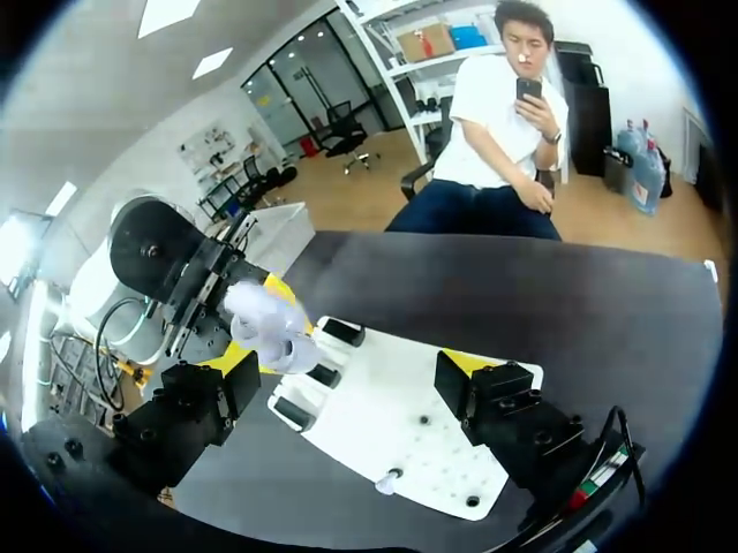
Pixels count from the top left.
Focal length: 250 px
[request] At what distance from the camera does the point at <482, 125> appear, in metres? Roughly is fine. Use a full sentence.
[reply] From the lens, the point at <482, 125> is about 0.64 m away.
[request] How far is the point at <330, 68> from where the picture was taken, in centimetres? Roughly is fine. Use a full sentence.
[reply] The distance from the camera to the point at <330, 68> is 301 cm.
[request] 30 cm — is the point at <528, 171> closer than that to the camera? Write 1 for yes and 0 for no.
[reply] 0
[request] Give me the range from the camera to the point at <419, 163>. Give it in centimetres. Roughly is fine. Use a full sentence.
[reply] The point at <419, 163> sits 230 cm from the camera.
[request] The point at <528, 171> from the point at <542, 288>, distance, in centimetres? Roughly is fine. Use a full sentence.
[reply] In the real scene, the point at <528, 171> and the point at <542, 288> are separated by 70 cm, point to point.
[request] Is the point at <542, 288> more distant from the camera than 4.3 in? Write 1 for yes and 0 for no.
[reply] 1
